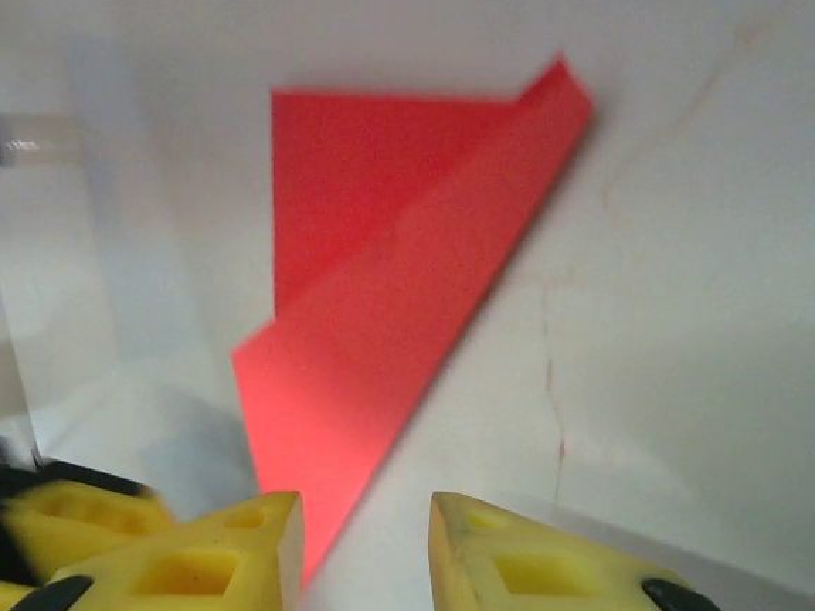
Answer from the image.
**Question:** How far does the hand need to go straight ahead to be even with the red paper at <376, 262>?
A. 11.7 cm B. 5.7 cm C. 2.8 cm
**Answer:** B.

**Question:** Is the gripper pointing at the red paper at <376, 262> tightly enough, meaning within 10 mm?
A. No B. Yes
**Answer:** A.

